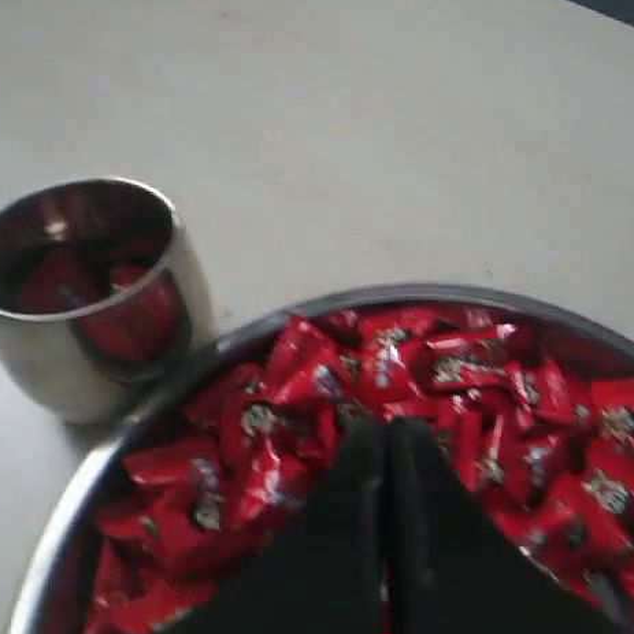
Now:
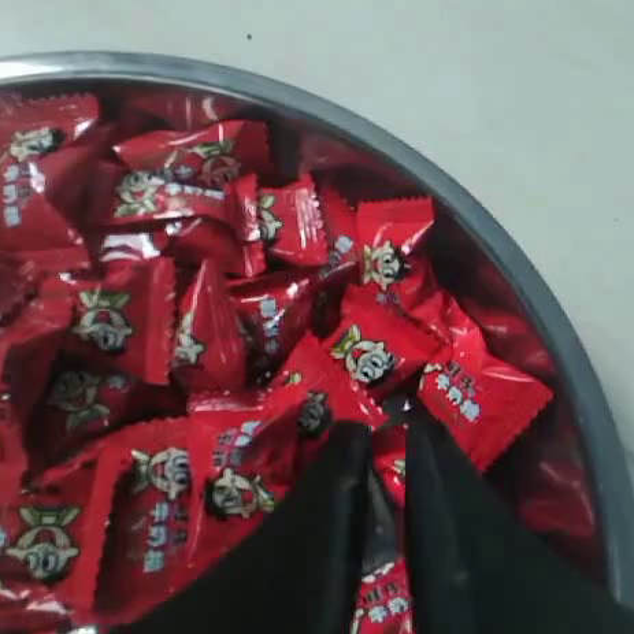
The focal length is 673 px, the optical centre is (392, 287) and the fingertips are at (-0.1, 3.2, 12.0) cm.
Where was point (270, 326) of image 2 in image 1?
[537, 466]
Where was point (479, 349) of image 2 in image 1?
out of view
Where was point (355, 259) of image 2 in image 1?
[591, 422]
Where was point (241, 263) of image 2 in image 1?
[515, 419]
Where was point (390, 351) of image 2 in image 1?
[629, 489]
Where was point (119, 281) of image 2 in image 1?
[446, 425]
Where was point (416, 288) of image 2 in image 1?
out of view
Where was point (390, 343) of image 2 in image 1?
[629, 483]
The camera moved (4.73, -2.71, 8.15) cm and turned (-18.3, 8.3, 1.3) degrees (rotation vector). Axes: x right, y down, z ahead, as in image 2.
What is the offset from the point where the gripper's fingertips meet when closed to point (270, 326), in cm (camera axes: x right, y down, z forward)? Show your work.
Same point in image 1: (537, 466)
Lens distortion: small
Without the rotation = (537, 466) rotated by (18.3, -8.3, -1.3) degrees = (435, 243)
Shift in x = 435 − 270 = 165 px
Pixels from centre = 435 − 392 = 43 px
Depth = (focal length × move right − pixels from centre × move ahead) ÷ shift = (673 × 4.73 − 43 × 8.15) ÷ 165 = (3183.29 − 350.45) ÷ 165 = 2832.84 ÷ 165 = 17.2 cm
Right of the camera = (x − centre x) × depth ÷ focal length = (270 − 392) × 17.2 ÷ 673 = -3.1 cm
Down from the camera = (y − centre y) × depth ÷ focal length = (326 − 287) × 17.2 ÷ 673 = 1.0 cm
Offset = (right, down, depth) − fingertips = (-3.1, 1.0, 17.2) − (-0.1, 3.2, 12.0) = (-3.0, -2.2, 5.2) cm
Between the fingers? no
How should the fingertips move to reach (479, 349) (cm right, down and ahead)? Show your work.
Same point in image 1: out of view, so can't triangulate
Estimated depth ≈ 17.1 cm
Right of the camera = (x − centre x) × depth ÷ focal length = (479 − 392) × 17.1 ÷ 673 = 2.2 cm
Down from the camera = (y − centre y) × depth ÷ focal length = (349 − 287) × 17.1 ÷ 673 = 1.6 cm
Offset = (right, down, depth) − fingertips = (2.2, 1.6, 17.1) − (-0.1, 3.2, 12.0) = (2.3, -1.6, 5.1) cm
Between the fingers? no
